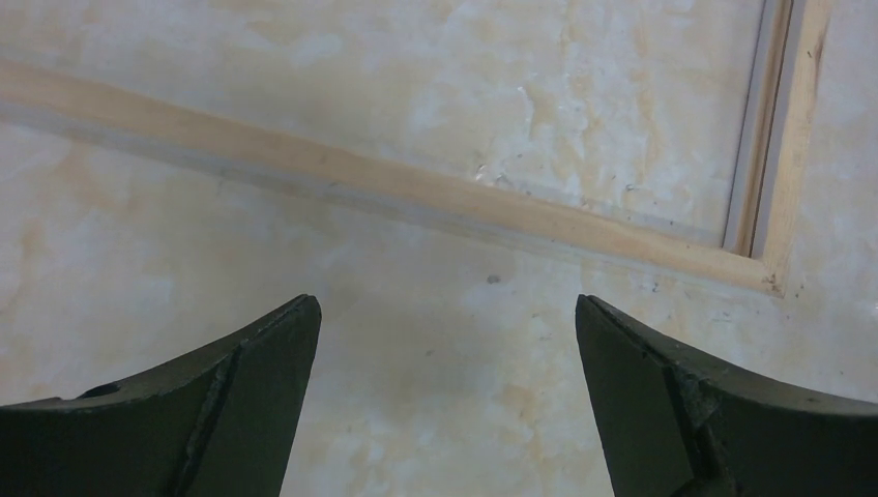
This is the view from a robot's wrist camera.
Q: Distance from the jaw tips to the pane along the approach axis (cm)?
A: 11.5
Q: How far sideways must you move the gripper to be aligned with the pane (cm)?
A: 6.0 right
